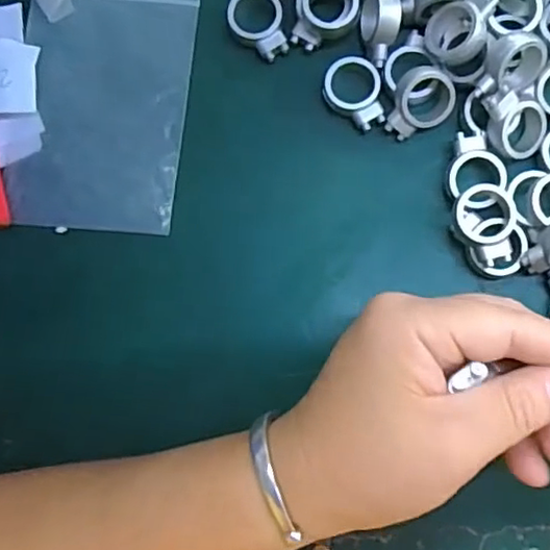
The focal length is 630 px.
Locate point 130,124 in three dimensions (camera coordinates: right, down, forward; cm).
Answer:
(-6.6, -7.0, 29.4)

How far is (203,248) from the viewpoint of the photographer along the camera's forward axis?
11.40 inches

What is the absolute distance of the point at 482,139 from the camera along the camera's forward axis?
0.268 metres

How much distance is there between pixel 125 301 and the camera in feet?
0.947

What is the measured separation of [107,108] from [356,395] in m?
0.180

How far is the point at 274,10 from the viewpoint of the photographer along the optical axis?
0.286 meters

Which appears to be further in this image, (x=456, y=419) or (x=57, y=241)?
(x=57, y=241)

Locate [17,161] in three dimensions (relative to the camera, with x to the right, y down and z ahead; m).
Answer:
(-0.117, -0.052, 0.297)

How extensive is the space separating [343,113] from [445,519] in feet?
0.603

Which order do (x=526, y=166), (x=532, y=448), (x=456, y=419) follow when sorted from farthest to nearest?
(x=526, y=166) → (x=532, y=448) → (x=456, y=419)

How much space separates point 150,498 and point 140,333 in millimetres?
85

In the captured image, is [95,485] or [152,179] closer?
[95,485]

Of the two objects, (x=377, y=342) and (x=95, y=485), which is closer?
(x=377, y=342)

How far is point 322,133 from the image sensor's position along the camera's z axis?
28.8 cm

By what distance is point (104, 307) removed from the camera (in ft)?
0.952

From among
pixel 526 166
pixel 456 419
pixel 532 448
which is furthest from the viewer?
pixel 526 166

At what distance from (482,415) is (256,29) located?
0.195 meters

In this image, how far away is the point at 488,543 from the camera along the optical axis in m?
0.265

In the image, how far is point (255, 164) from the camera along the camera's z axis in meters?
0.290

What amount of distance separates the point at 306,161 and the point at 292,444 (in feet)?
0.436

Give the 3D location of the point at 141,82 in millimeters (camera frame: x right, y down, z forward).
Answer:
(-62, -90, 297)

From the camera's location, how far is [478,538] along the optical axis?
0.870 feet

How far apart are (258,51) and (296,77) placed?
21mm
